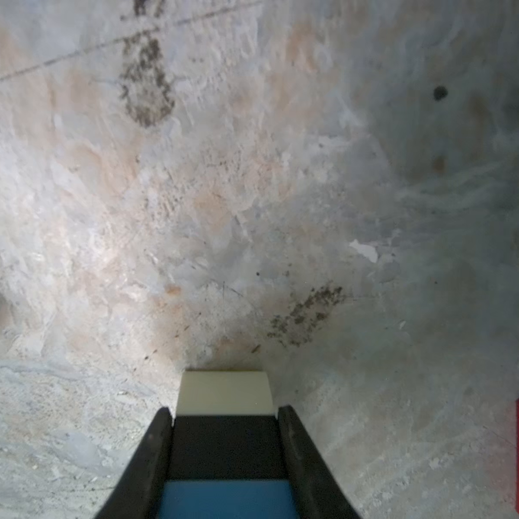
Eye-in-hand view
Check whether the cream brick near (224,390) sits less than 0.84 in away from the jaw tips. yes
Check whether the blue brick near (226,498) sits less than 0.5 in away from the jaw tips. no
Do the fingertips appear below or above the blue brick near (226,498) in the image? above
